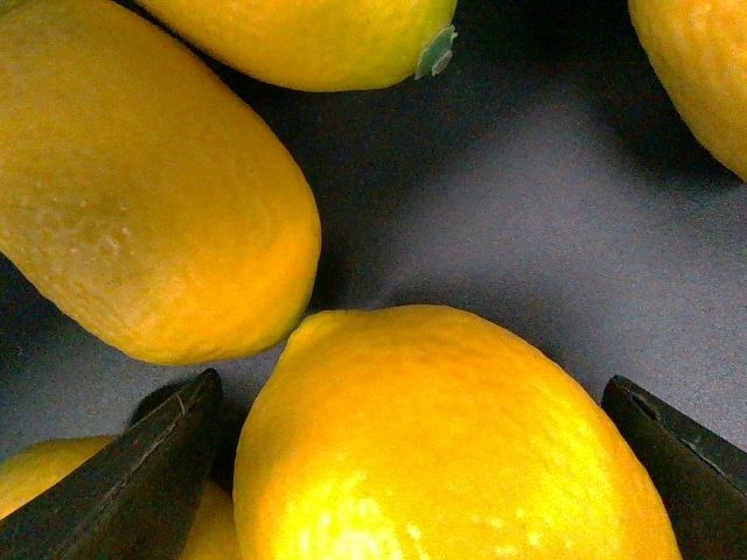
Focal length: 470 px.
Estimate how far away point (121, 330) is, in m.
0.077
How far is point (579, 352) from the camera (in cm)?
11.2
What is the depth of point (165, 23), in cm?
8.4
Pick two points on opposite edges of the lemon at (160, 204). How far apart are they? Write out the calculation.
Physical size ≈ 6.0 cm
Opposite edges: (160, 30), (160, 362)
Apparent size = 362 - 30 = 332 px
